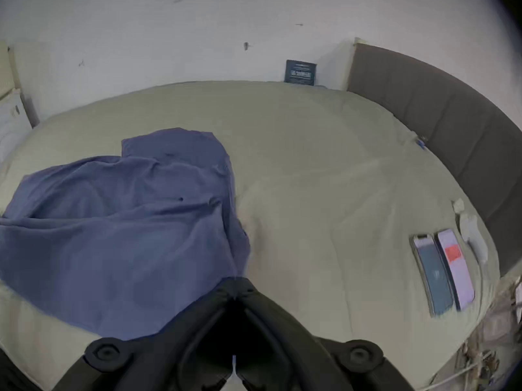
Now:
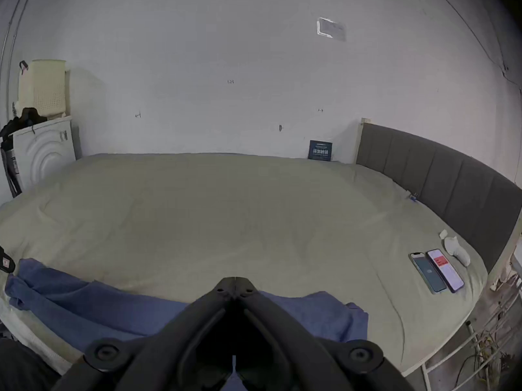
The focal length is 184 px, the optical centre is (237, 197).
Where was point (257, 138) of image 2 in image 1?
[220, 63]
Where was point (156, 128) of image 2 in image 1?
[108, 75]
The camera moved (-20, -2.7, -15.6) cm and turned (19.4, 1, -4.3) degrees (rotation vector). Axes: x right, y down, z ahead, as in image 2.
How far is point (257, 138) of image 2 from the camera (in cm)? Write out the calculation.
Match in image 1: (220, 63)
Lens distortion: too large to triangulate
Depth by eye ≈ 119.5 cm
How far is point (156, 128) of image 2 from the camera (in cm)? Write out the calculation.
Match in image 1: (108, 75)
Lens distortion: too large to triangulate
Depth by eye ≈ 115.1 cm
